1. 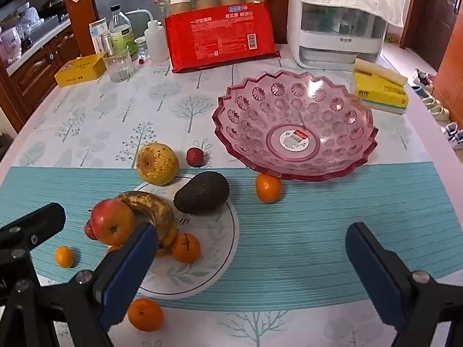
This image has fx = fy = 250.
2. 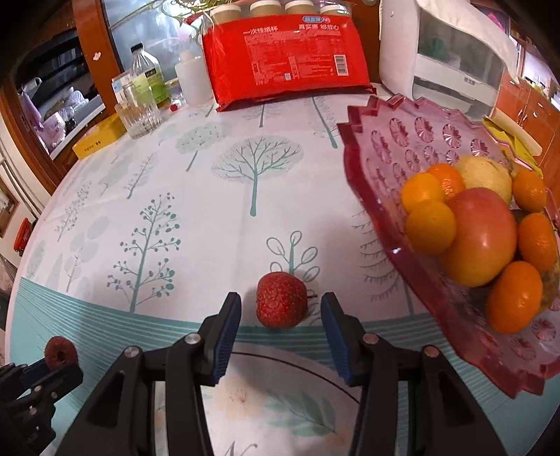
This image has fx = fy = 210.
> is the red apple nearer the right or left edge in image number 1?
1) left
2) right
1) left
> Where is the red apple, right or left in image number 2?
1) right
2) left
1) right
